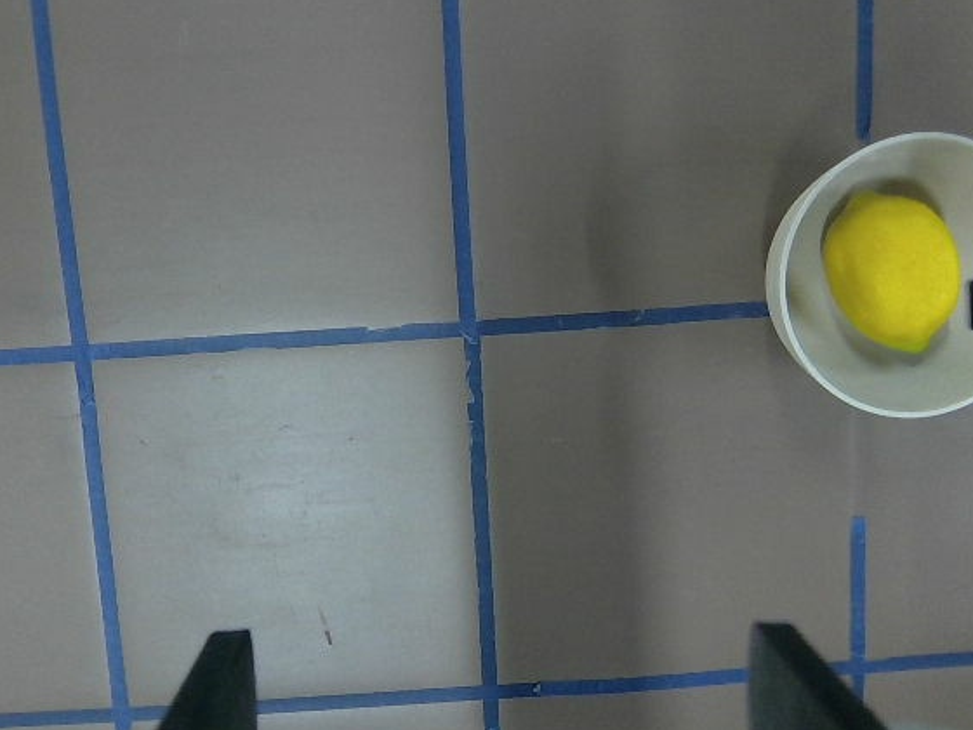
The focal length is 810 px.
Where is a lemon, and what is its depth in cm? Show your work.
Position in the image: (890, 254)
Opposite edges: (832, 222), (950, 311)
Apparent span = sqrt((950 - 832)^2 + (311 - 222)^2) = 148 px
Actual span ≈ 7.9 cm
Distance from the camera = focal length * actual span / apparent span = 810 * 7.9 / 148 = 43.2 cm
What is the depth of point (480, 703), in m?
0.523
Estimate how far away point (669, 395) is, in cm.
49.8
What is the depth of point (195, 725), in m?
0.114
